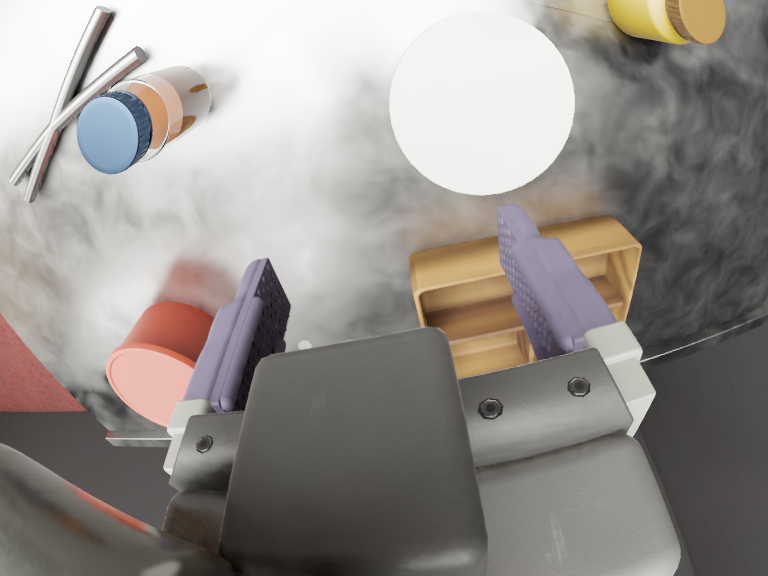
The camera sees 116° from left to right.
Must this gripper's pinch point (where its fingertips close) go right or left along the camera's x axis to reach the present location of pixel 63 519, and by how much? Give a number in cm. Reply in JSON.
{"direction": "left", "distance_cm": 3.1}

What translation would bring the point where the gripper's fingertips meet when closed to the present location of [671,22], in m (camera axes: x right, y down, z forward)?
(0.195, -0.168, 0.002)

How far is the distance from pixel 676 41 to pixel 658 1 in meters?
0.036

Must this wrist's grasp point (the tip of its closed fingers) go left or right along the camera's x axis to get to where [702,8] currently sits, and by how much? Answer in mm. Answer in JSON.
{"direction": "right", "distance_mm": 211}

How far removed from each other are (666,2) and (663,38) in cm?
3.5

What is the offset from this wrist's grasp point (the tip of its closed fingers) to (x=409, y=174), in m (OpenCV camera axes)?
(0.021, -0.085, 0.156)

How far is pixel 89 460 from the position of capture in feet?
5.590

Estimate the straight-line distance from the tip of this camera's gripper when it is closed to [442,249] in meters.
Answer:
0.203

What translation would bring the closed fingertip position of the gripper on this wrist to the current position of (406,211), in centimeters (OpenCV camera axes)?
(1.9, -5.6, 17.8)

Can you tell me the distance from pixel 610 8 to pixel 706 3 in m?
0.089

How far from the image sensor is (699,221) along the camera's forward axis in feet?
1.122

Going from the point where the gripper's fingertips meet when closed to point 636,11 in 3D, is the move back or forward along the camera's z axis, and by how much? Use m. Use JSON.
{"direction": "forward", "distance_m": 0.025}

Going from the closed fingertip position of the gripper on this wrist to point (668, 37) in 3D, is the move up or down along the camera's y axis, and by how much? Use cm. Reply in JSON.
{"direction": "up", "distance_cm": 16.9}

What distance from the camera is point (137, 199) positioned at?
31.1cm

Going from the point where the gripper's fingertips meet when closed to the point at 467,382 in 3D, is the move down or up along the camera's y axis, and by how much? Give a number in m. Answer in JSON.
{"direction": "down", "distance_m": 0.031}

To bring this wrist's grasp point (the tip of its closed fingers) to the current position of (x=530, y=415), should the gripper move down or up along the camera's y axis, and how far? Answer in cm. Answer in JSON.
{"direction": "down", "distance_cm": 3.5}

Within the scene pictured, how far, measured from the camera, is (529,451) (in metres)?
0.057

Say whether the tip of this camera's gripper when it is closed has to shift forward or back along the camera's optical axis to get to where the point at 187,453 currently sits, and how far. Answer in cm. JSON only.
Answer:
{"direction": "back", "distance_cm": 8.6}

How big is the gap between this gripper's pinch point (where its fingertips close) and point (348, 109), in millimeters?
178

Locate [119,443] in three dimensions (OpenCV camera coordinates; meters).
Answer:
(-0.520, 0.306, 0.578)
